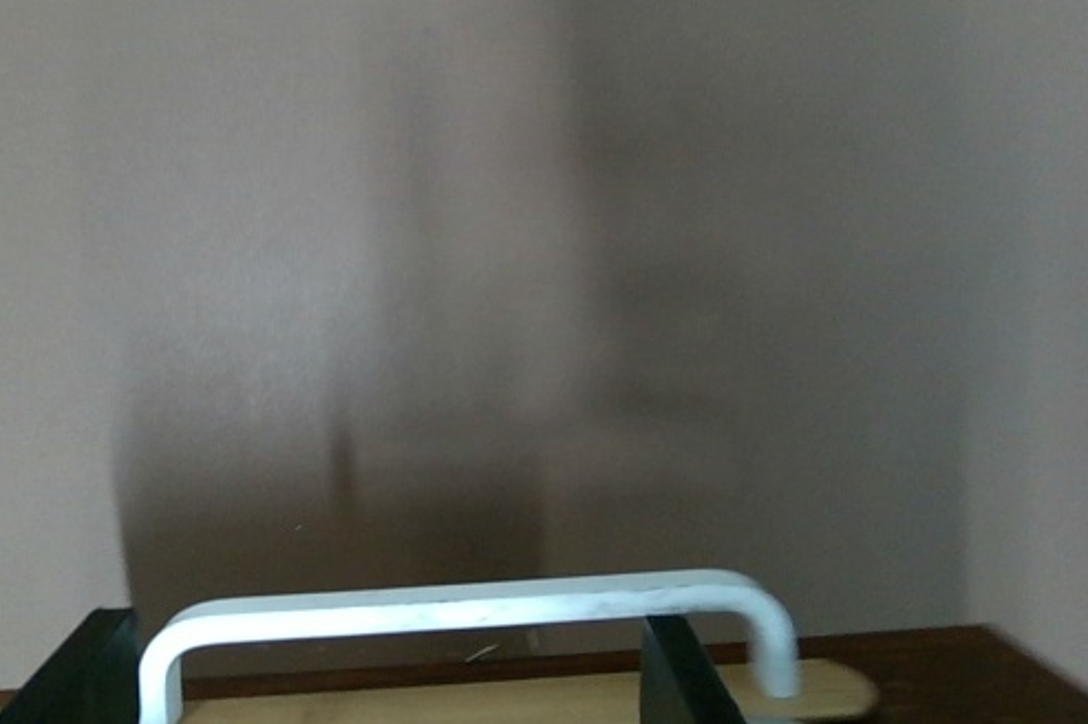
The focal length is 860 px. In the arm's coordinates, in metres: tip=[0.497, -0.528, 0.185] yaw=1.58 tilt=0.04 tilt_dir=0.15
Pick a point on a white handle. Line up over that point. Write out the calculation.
White handle: pixel (367, 612)
Spot straight below the gripper: (419, 405)
Gap right in the picture ≈ -0.009 m
Gap up in the picture ≈ -0.022 m
Picture right, in the arm's axes = (cos(yaw), sin(yaw)) = (cos(1.58), sin(1.58)) = (-0.009, 1.000)
Picture up, in the arm's axes = (-sin(yaw), cos(yaw)) = (-1.000, -0.009)
Move = gap right × picture right + gap up × picture up = -0.009 × (-0.009, 1.000) + (-0.022) × (-1.000, -0.009) = (0.022, -0.009) m
Goal = tip + move = (0.497, -0.528) + (0.022, -0.009) = (0.519, -0.537) m
Distance to move = √(0.022² + (-0.009)²) = 0.024 m
Lined up already (within 0.02 m)? 0.024 ≥ 0.02, so no
